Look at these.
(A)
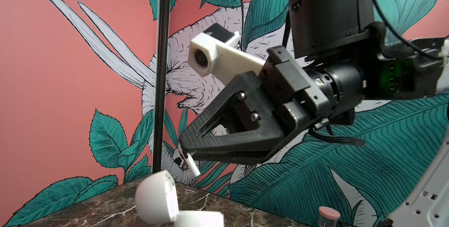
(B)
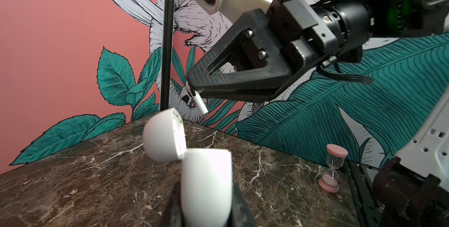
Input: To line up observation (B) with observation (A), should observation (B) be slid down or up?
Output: down
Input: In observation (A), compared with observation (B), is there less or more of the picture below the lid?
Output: less
